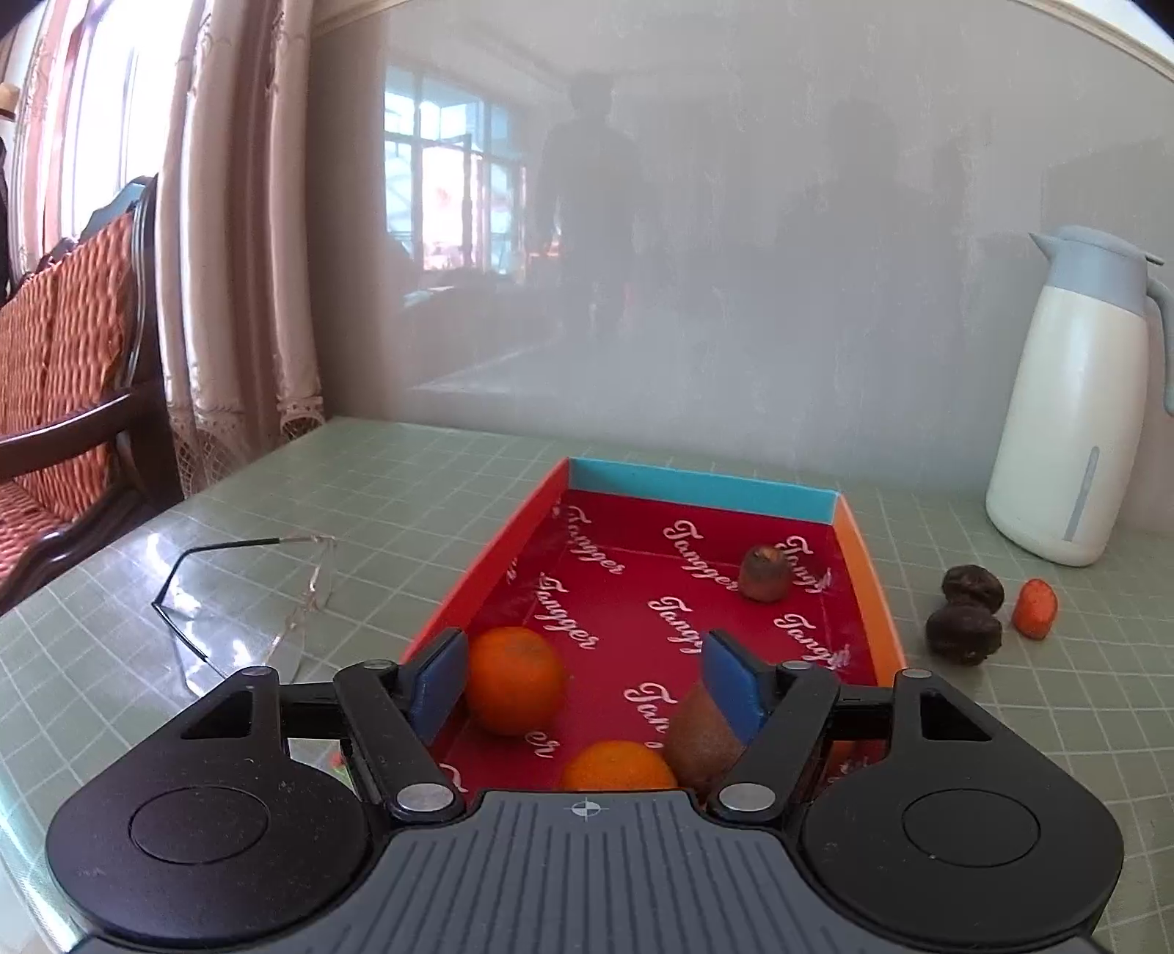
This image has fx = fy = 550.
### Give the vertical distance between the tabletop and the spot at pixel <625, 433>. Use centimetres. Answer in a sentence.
The spot at pixel <625, 433> is 0.0 centimetres above the tabletop.

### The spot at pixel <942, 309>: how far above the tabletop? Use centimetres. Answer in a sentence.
The spot at pixel <942, 309> is 16.4 centimetres above the tabletop.

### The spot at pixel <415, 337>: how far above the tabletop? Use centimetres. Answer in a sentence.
Measured up from the tabletop, the spot at pixel <415, 337> is at 8.3 centimetres.

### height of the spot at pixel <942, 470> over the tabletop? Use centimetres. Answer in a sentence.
Relative to the tabletop, the height of the spot at pixel <942, 470> is 1.6 centimetres.

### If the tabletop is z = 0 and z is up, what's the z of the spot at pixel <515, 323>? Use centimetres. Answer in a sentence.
The spot at pixel <515, 323> is 10.1 centimetres above the tabletop.

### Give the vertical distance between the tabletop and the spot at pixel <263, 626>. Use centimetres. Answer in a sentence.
The spot at pixel <263, 626> is 0.0 centimetres above the tabletop.

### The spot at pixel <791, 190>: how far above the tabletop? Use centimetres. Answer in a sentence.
The spot at pixel <791, 190> is 24.7 centimetres above the tabletop.

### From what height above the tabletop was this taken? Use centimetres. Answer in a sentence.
The camera is 17.3 centimetres above the tabletop.

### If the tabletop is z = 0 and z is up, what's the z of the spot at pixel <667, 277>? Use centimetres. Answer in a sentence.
Measured up from the tabletop, the spot at pixel <667, 277> is at 15.4 centimetres.

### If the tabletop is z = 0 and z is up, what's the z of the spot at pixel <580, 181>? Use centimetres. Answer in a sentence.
The spot at pixel <580, 181> is 24.6 centimetres above the tabletop.

